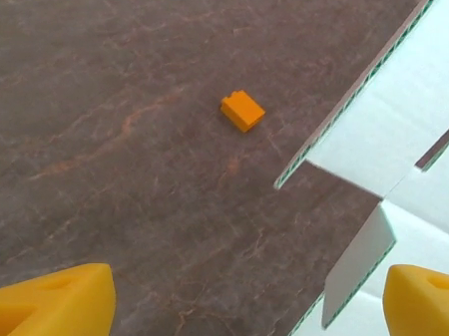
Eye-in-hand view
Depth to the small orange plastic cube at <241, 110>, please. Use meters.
0.432 m
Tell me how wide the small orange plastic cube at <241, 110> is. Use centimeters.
4.5 cm
